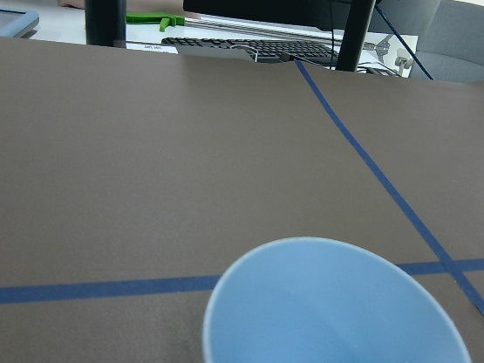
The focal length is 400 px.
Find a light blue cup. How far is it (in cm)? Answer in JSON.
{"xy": [301, 299], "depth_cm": 15.4}
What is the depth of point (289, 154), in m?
0.367
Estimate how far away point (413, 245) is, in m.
0.287
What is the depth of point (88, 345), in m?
0.181
